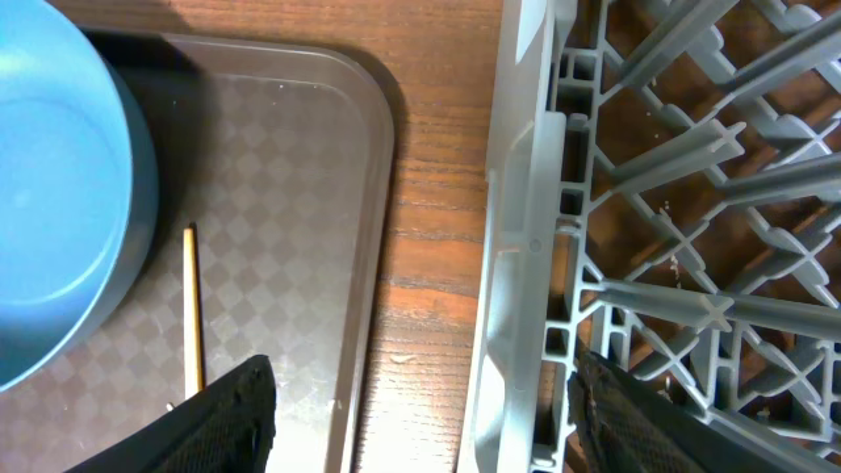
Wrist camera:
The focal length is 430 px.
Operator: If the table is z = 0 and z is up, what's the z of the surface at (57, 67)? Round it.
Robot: approximately 0.02 m
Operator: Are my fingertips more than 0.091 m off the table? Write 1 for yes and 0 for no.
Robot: 1
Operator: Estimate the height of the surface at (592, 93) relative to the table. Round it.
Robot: approximately 0.02 m
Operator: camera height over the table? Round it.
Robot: approximately 0.23 m
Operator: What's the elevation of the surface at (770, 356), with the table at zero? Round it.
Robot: approximately 0.02 m
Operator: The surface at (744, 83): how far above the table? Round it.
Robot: approximately 0.02 m
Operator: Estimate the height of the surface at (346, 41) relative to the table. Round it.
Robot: approximately 0.00 m
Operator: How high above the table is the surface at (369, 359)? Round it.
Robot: approximately 0.00 m
